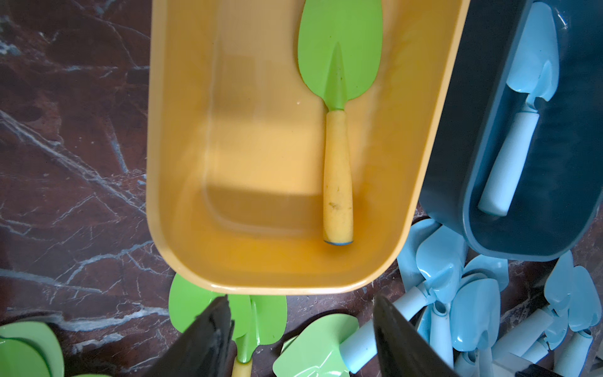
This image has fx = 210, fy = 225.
With fingertips that can travel 200 mm in a straight line, would the gripper fail to reach the yellow box near (237, 115)? True or false?
False

The lime-green shovel near (340, 41) doesn't move. Which way, right or left, does the yellow box near (237, 115) need to travel in the image to reach it?
Right

In the image, to move the yellow box near (237, 115) to the lime-green shovel near (340, 41), is the direction down or up?
Up

